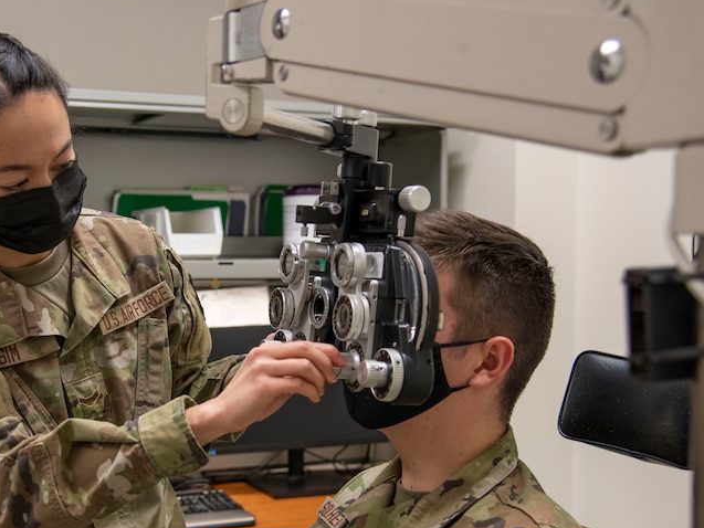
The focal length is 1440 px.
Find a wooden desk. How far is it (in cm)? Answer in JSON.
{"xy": [266, 526], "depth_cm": 245.9}
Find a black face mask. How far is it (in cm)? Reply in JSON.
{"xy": [400, 413], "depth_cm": 170.7}
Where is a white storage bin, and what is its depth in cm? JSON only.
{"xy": [187, 229], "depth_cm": 264.6}
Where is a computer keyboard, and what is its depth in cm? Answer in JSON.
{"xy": [212, 510], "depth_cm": 249.0}
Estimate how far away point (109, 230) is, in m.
1.990
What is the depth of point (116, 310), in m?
1.921
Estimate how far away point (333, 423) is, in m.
2.647
